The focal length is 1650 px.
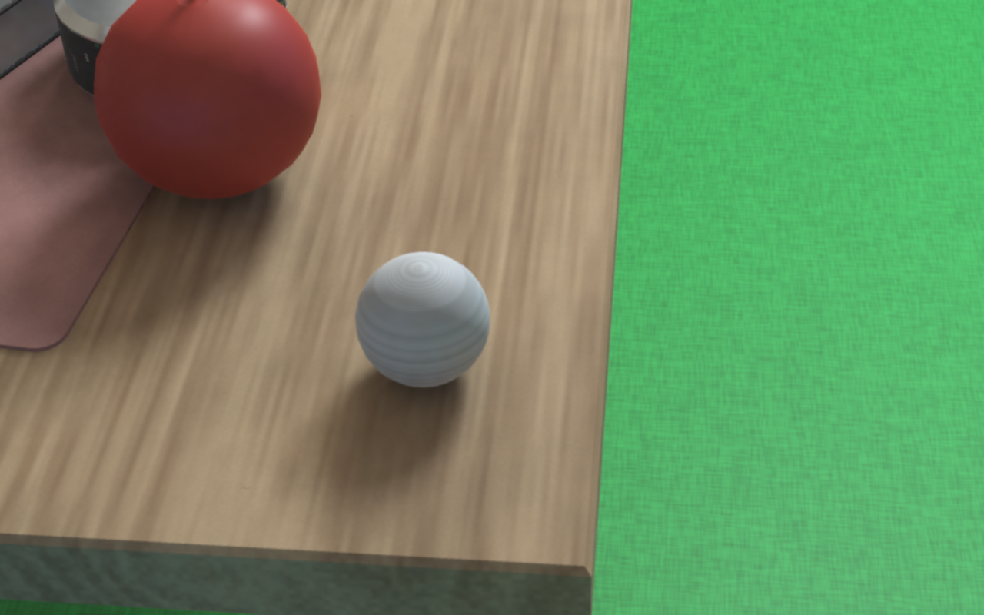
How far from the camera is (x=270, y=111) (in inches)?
20.86

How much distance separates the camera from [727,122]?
171.0 cm

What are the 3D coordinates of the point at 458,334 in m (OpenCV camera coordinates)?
(-0.010, 0.008, 0.472)

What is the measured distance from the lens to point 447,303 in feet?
1.544

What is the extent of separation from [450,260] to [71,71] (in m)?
0.209

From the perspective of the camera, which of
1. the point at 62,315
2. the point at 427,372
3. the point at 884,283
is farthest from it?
the point at 884,283

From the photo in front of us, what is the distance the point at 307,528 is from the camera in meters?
0.454

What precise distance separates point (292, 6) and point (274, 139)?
0.147 metres

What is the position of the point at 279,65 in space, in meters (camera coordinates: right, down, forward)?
(-0.068, -0.078, 0.531)

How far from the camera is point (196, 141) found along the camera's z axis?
0.525m

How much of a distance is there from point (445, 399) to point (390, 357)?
1.05 inches

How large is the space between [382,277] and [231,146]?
0.276 feet

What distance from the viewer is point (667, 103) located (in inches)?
68.51

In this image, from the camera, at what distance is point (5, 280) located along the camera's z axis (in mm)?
537

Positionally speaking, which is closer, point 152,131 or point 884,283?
point 152,131

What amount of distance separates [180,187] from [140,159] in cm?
1.6

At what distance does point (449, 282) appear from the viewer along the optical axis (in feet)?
1.554

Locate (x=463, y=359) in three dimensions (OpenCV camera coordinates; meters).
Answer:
(-0.008, 0.015, 0.478)

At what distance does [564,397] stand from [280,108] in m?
0.134

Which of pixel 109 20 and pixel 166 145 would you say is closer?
pixel 166 145

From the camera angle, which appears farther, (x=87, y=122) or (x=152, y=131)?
(x=87, y=122)

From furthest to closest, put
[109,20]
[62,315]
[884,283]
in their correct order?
[884,283] > [109,20] > [62,315]

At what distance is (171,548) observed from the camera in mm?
452
